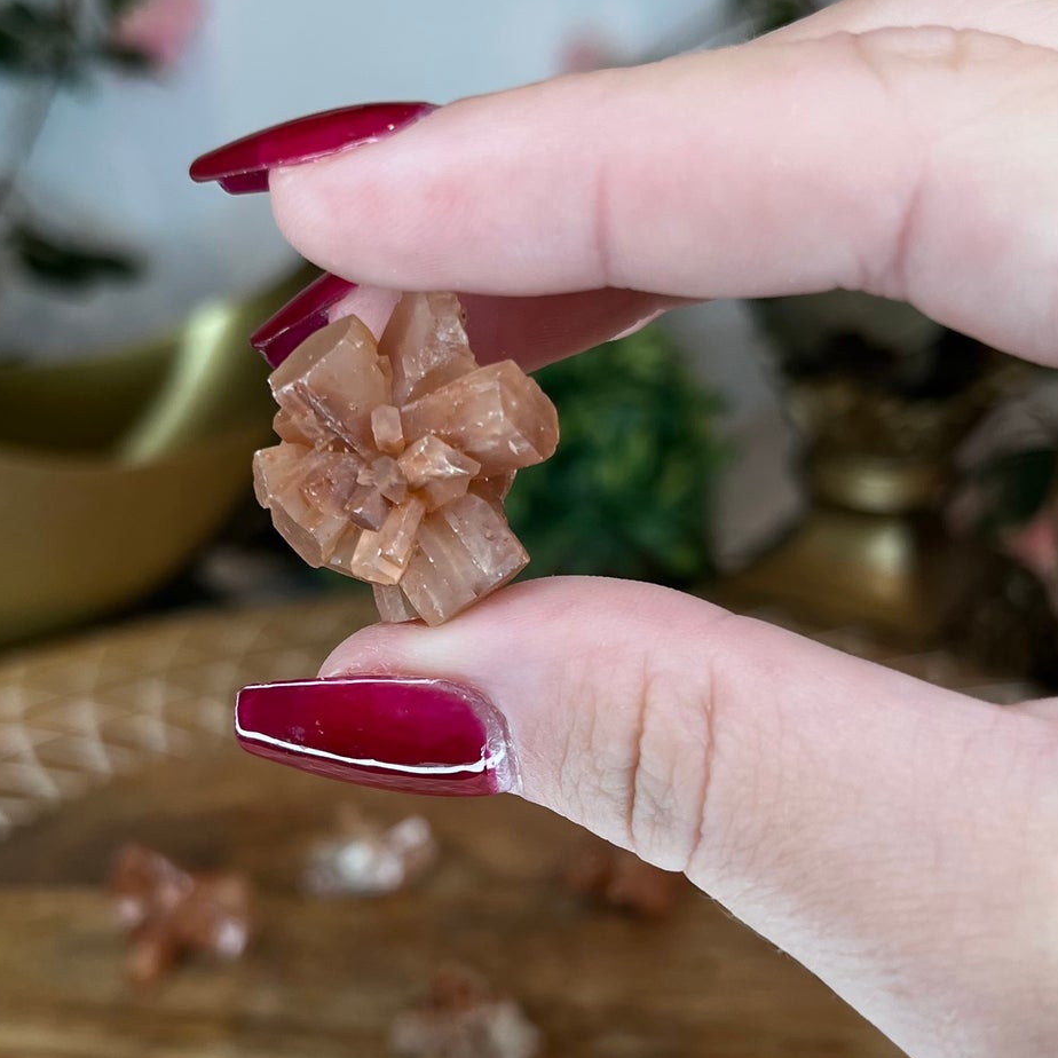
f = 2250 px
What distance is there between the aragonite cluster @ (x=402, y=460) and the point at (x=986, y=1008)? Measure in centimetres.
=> Approx. 5.7 centimetres.
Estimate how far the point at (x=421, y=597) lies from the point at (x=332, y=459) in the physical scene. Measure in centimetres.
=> Approx. 1.2 centimetres.
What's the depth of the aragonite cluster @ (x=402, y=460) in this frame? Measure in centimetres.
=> Approx. 16.7 centimetres.
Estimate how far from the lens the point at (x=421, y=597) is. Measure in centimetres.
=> Approx. 16.8 centimetres.
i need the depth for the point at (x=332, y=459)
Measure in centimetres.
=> Approx. 16.8 centimetres.
